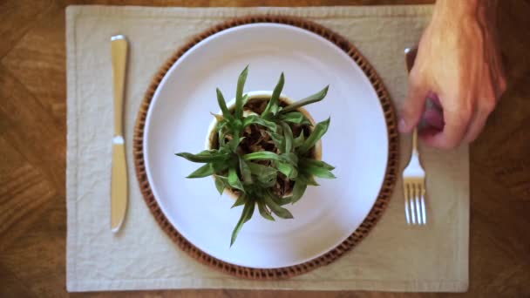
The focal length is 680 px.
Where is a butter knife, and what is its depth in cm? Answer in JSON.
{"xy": [118, 134], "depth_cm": 81.6}
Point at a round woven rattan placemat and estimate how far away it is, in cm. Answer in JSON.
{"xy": [345, 242], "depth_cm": 78.9}
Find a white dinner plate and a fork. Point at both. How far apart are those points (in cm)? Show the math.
White dinner plate: pixel (302, 81), depth ≈ 77.8 cm
Fork: pixel (413, 173), depth ≈ 80.8 cm
Gap across the image ≈ 17.3 cm
Depth gap = 80.8 - 77.8 = 3.0 cm
Straight-line distance = sqrt(gap across the image^2 + depth gap^2) = sqrt(17.3^2 + 3.0^2) = 17.6 cm
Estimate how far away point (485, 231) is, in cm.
83.0
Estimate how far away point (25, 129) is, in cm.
84.5
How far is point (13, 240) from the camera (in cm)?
84.7
